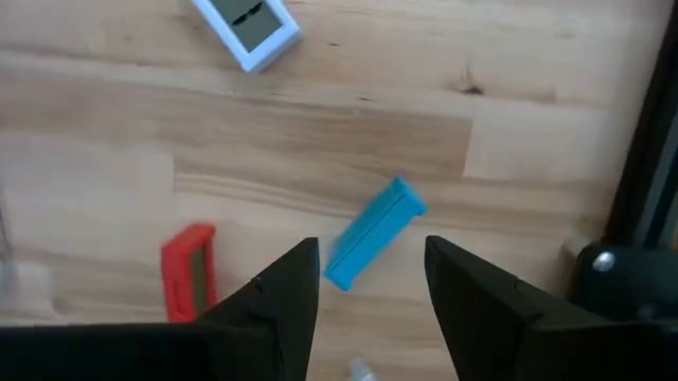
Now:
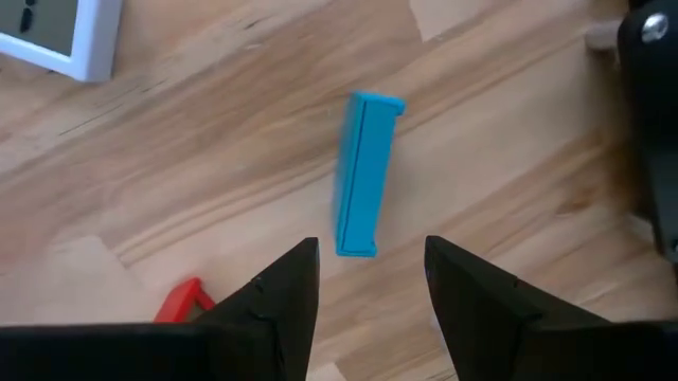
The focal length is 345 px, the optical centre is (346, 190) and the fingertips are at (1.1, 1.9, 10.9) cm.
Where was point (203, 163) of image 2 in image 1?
[275, 159]
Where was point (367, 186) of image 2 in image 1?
[372, 244]
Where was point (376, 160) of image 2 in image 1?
[388, 232]
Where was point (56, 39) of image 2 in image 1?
[248, 39]
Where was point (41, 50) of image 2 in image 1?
[235, 39]
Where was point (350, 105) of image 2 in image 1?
[391, 184]
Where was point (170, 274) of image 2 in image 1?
[197, 213]
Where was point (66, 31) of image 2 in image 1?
[257, 38]
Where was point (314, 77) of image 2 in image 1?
[380, 153]
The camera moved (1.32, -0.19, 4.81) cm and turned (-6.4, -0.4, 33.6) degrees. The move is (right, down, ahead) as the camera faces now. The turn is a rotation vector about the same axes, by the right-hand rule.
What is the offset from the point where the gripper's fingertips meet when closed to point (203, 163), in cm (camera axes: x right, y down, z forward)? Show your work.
Same point in image 1: (275, 159)
Lens distortion: small
With the camera's turn undone = (275, 159) rotated by (6.4, 0.4, -33.6) degrees = (260, 166)
Parallax in x = 260 - 203 = 57 px
Pixels from centre = 260 - 346 = -86 px
Depth = (focal length · move right - pixels from centre · move ahead) / parallax = (345 · 1.32 - (-86) · 4.81) / 57 = (455.4 - (-413.66)) / 57 = 869.06 / 57 = 15.2 cm
Right of the camera = (x - centre x) · depth / focal length = (203 - 346) · 15.2 / 345 = -6.3 cm
Down from the camera = (y - centre y) · depth / focal length = (163 - 190) · 15.2 / 345 = -1.2 cm
Offset = (right, down, depth) - fingertips = (-6.3, -1.2, 15.2) - (1.1, 1.9, 10.9) = (-7.4, -3.1, 4.3) cm
If I closed now, would that point be between the fingertips? no
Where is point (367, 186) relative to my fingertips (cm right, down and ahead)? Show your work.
Same point in image 1: (372, 244)
Lens distortion: small
With the camera's turn undone = (372, 244) rotated by (6.4, 0.4, -33.6) degrees = (388, 183)
Parallax in x = 388 - 367 = 21 px
Pixels from centre = 388 - 346 = 42 px
Depth = (focal length · move right - pixels from centre · move ahead) / parallax = (345 · 1.32 - 42 · 4.81) / 21 = (455.4 - 202.02) / 21 = 253.38 / 21 = 12.1 cm
Right of the camera = (x - centre x) · depth / focal length = (367 - 346) · 12.1 / 345 = 0.7 cm
Down from the camera = (y - centre y) · depth / focal length = (186 - 190) · 12.1 / 345 = -0.1 cm
Offset = (right, down, depth) - fingertips = (0.7, -0.1, 12.1) - (1.1, 1.9, 10.9) = (-0.4, -2.0, 1.2) cm
If I closed now, would that point be between the fingertips? no
